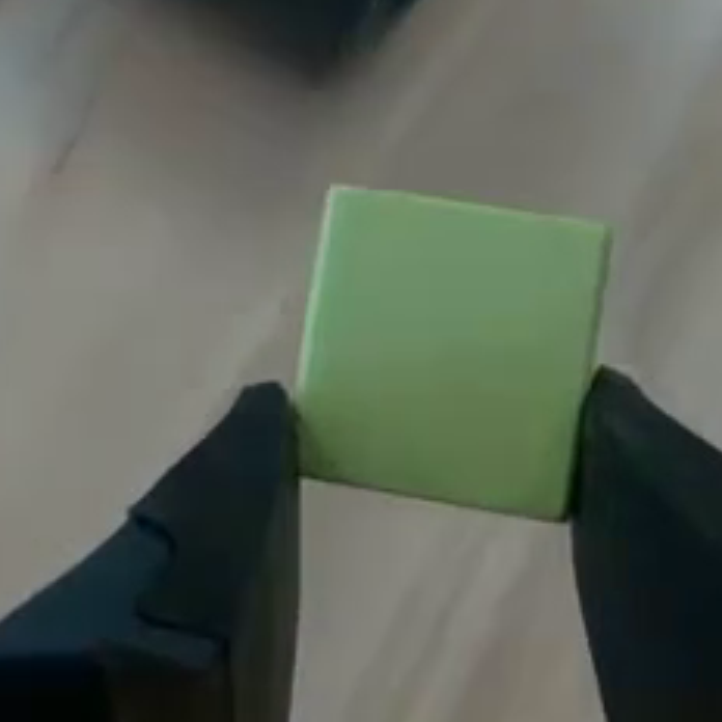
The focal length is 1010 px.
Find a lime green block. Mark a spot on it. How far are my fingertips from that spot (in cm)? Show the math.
Where the fingertips would meet: pixel (431, 438), depth ≈ 11.0 cm
Lime green block: pixel (452, 353), depth ≈ 9.8 cm
Ahead = object depth - fingertip depth = 9.8 - 11.0 = -1.2 cm
Right of the fingertips ≈ 0.1 cm
Down from the fingertips ≈ -1.0 cm
Distance = √(ahead² + right² + down²) = √((-1.2)² + 0.1² + (-1.0)²) = 1.6 cm
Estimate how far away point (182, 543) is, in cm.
7.0
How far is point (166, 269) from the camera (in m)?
0.20
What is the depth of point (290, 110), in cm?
21.0
